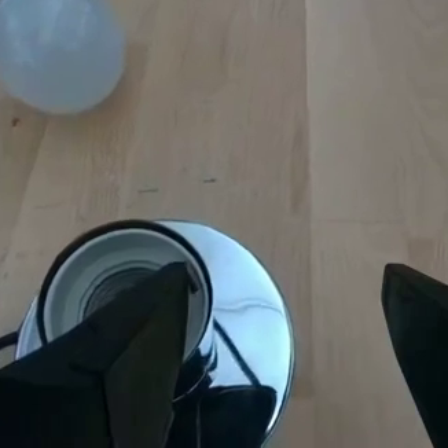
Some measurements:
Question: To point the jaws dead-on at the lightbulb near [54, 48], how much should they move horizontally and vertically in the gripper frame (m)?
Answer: 0.09 meters to the left; 0.05 meters up

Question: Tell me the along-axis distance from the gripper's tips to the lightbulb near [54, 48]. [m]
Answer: approximately 0.11 meters

